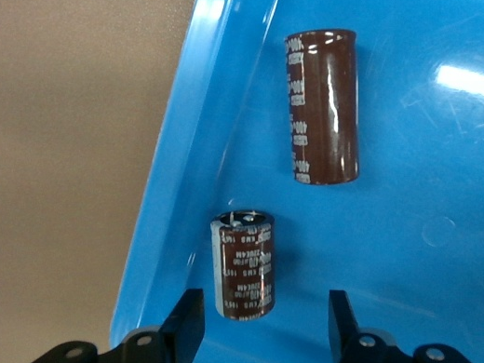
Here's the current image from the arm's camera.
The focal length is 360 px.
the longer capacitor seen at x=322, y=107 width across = 1.1 inches
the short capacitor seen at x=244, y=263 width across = 1.1 inches
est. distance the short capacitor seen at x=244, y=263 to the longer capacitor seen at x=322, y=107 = 3.0 inches
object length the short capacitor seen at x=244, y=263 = 2.0 inches
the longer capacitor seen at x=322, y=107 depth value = 5.6 inches
